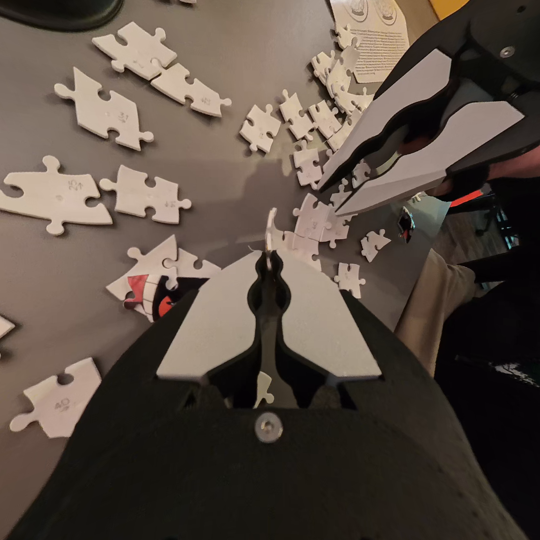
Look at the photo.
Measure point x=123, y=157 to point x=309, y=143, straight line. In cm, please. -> 14.1 cm
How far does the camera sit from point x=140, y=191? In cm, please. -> 12.1 cm
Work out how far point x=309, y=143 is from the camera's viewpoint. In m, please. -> 0.193 m
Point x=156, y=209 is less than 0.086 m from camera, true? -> nope
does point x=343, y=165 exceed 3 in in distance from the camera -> yep
